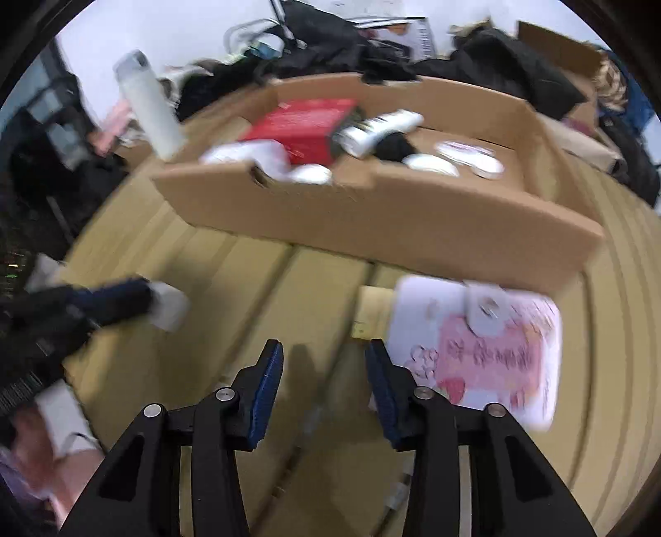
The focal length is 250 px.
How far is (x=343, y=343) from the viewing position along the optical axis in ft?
0.459

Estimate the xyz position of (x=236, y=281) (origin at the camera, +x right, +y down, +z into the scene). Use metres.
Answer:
(-0.065, 0.001, 0.177)

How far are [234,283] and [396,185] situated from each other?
0.129 metres

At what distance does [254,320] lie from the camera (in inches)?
6.20

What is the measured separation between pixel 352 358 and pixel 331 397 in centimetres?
2.5

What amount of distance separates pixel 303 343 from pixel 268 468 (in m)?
0.077

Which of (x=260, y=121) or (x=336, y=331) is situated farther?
(x=260, y=121)

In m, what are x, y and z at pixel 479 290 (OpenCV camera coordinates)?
(0.083, 0.005, 0.120)

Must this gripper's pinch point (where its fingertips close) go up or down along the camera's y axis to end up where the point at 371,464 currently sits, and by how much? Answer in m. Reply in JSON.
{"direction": "down", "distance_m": 0.056}

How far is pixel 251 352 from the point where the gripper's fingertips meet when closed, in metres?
0.050

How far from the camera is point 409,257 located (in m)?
0.144

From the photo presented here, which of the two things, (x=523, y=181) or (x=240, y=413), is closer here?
(x=240, y=413)

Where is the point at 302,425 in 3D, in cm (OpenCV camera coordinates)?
(-1.3, 7.7, 11.9)

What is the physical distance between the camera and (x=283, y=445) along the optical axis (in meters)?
0.114

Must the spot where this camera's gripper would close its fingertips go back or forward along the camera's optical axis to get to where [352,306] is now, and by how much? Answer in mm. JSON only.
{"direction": "forward", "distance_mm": 22}

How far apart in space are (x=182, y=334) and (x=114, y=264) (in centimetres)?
18.0

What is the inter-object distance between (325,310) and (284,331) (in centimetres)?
2.7

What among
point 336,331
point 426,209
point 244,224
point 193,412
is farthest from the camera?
point 244,224

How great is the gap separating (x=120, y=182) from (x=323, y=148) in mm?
752

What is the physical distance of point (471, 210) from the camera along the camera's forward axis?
0.311 ft

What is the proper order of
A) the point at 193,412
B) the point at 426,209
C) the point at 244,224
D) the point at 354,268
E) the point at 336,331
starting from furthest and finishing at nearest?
the point at 244,224
the point at 354,268
the point at 336,331
the point at 426,209
the point at 193,412

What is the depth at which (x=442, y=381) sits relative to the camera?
0.101 metres

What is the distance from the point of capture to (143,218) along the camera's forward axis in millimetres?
267

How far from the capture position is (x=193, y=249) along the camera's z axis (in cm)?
20.6

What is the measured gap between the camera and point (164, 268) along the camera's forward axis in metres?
0.203

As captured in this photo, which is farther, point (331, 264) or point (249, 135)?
point (249, 135)

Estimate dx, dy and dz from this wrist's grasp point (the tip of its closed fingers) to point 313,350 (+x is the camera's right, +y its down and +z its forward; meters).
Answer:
(-0.008, 0.003, 0.012)
